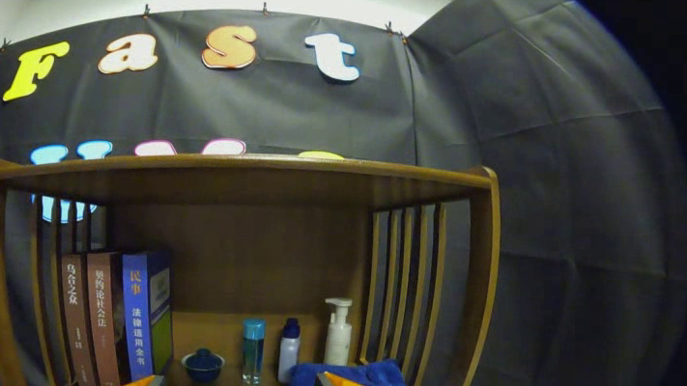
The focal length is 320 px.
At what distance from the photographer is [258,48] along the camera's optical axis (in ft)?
3.266

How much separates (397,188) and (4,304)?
480 mm

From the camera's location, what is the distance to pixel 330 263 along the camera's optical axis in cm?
63.4

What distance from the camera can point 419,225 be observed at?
18.77 inches

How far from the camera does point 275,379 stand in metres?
0.469

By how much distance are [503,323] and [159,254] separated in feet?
3.088

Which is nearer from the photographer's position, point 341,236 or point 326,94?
point 341,236

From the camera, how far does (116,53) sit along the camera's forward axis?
2.766ft

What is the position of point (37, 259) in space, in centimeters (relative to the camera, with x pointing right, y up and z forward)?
(-38.6, -7.8, 25.6)

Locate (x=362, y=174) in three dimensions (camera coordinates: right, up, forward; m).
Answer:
(0.019, 0.021, 0.303)

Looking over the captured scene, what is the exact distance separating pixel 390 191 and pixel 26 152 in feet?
3.814

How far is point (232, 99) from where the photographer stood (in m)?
0.927

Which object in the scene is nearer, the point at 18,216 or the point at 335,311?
the point at 335,311

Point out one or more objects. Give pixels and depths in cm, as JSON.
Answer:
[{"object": "small blue bowl", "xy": [202, 365], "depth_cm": 41.3}, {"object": "white pump bottle", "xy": [339, 333], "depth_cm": 51.2}, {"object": "teal bottle", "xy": [254, 349], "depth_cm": 46.1}]

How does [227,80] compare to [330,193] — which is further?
[227,80]

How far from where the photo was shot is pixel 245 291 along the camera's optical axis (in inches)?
22.68

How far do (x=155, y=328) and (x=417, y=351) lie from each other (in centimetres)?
42.7

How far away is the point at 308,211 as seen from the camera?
641 mm
